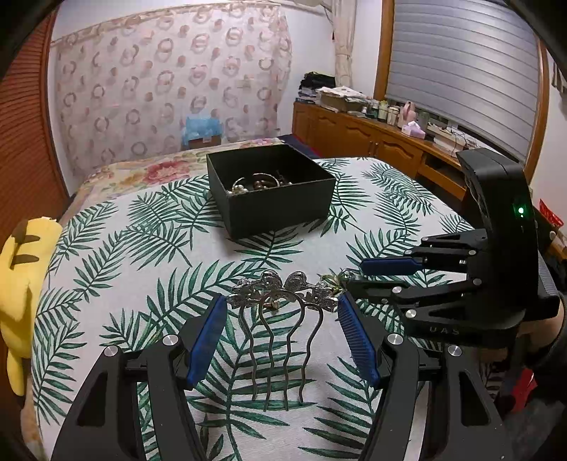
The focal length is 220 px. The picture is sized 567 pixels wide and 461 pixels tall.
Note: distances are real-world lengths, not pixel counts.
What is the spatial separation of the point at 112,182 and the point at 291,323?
3.995 ft

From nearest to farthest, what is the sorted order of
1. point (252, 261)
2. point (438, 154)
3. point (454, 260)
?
point (454, 260), point (252, 261), point (438, 154)

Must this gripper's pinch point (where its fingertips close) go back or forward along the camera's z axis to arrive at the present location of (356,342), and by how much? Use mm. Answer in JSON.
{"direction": "back", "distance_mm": 46}

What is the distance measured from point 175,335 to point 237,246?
0.155 m

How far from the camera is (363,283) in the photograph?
0.540 feet

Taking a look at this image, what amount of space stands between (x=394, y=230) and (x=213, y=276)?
0.234m

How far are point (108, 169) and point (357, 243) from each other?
141.5 centimetres

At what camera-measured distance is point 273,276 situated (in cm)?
12.4

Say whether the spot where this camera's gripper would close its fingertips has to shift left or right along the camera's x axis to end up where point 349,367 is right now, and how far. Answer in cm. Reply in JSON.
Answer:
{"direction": "right", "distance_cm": 5.0}

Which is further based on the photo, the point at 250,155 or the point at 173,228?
the point at 250,155

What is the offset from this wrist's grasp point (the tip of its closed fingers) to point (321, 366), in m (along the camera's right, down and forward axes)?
(0.028, 0.058, 0.009)

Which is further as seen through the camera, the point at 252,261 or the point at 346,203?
the point at 346,203

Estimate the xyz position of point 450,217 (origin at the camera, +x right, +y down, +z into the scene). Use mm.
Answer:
(313, -44, 318)

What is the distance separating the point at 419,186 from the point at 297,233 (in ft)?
1.087

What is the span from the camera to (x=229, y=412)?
4.28 inches

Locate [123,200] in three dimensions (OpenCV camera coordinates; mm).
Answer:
(-254, -66, 275)

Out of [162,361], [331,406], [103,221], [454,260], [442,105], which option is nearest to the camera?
[162,361]

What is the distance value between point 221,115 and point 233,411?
2.188 metres

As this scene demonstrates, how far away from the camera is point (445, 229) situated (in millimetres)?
288

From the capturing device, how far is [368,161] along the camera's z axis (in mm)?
456

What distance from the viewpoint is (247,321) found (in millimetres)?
164

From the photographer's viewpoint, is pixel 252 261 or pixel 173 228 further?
pixel 173 228

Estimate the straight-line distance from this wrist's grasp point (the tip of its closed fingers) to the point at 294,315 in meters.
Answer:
0.050

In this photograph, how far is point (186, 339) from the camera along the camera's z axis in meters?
0.077

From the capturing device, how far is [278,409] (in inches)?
4.50

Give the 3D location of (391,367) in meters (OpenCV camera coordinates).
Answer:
(0.038, 0.045, 0.061)

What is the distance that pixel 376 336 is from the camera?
0.251 feet
